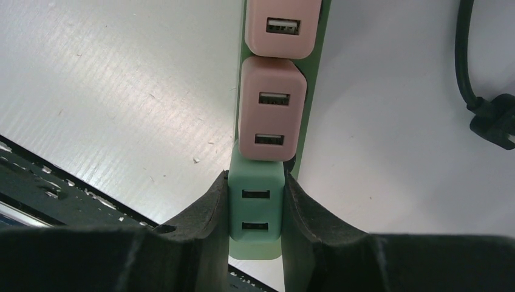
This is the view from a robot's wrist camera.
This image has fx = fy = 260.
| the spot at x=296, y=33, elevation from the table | 2.9in |
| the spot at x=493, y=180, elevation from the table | 0.0in |
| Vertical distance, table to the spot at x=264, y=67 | 2.9in |
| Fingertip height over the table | 2.0in |
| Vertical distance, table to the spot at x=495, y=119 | 0.7in |
